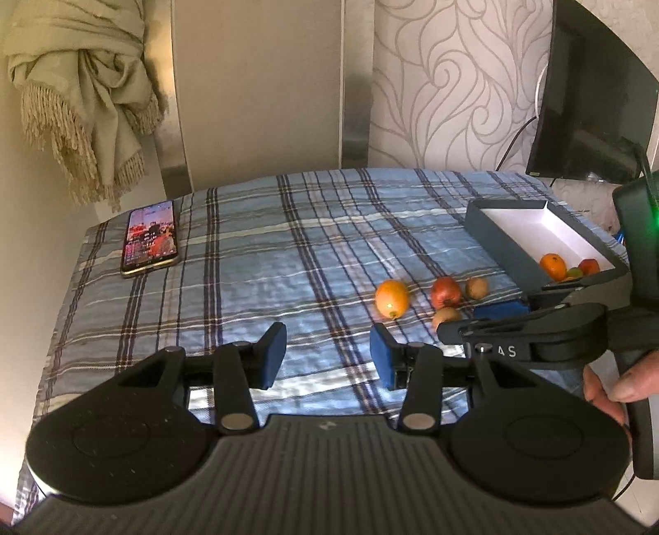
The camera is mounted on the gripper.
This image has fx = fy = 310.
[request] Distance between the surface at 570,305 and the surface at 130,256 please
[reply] The segment joining the surface at 570,305 and the surface at 130,256 has a length of 420 mm.
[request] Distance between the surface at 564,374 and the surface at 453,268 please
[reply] The segment joining the surface at 564,374 and the surface at 453,268 has a length of 169 mm.
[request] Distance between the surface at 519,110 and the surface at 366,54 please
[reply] The segment joining the surface at 519,110 and the surface at 366,54 has a length of 471 mm.
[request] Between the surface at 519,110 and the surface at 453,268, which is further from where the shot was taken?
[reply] Given the surface at 453,268 and the surface at 519,110, the farther one from the lens is the surface at 519,110.
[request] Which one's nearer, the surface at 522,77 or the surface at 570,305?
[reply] Depth-wise, of the surface at 522,77 and the surface at 570,305, the nearer is the surface at 570,305.
